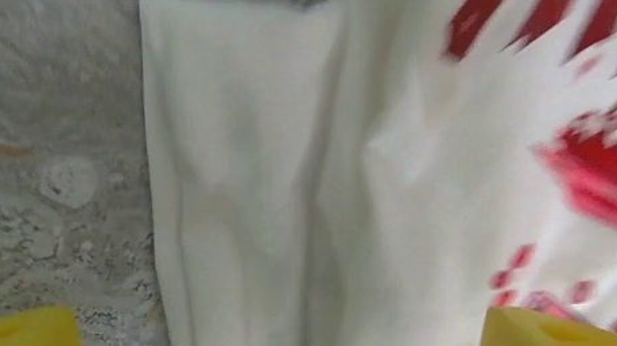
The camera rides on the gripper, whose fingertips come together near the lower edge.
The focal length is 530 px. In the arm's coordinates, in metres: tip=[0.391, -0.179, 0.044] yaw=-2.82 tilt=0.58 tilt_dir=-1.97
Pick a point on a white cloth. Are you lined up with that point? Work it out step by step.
White cloth: at (360, 151)
Spot straight below the gripper: (235, 296)
Gap right in the picture ≈ 0.020 m
Gap up in the picture ≈ 0.031 m
Picture right, in the arm's axes = (cos(yaw), sin(yaw)) = (cos(-2.82), sin(-2.82)) = (-0.949, -0.316)
Picture up, in the arm's axes = (-sin(yaw), cos(yaw)) = (0.316, -0.949)
Move = gap right * picture right + gap up * picture up = 0.020 * (-0.949, -0.316) + 0.031 * (0.316, -0.949) = (-0.009, -0.036) m
New position = tip + move = (0.391, -0.179) + (-0.009, -0.036) = (0.382, -0.215) m
Length of the move = sqrt((-0.009)^2 + (-0.036)^2) = 0.037 m
Lined up (within 0.02 m)? 0.037 >= 0.02, so no
